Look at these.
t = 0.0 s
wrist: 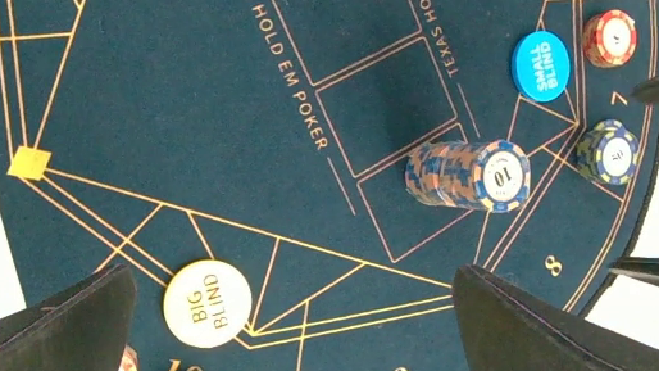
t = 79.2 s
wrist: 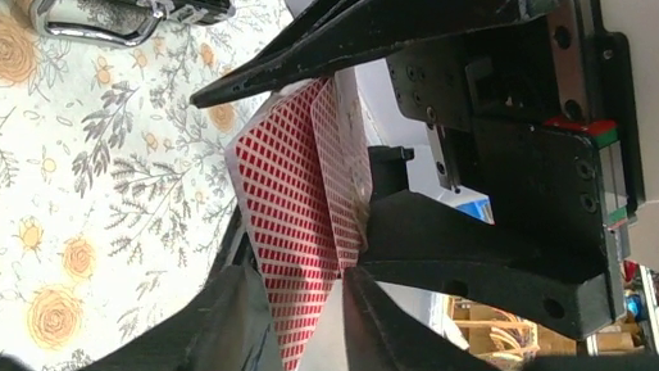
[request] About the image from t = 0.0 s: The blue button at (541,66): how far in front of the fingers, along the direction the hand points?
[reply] 25 cm
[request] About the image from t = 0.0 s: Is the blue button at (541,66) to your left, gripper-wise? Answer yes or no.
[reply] no
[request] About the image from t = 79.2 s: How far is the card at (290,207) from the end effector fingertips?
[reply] 2 cm
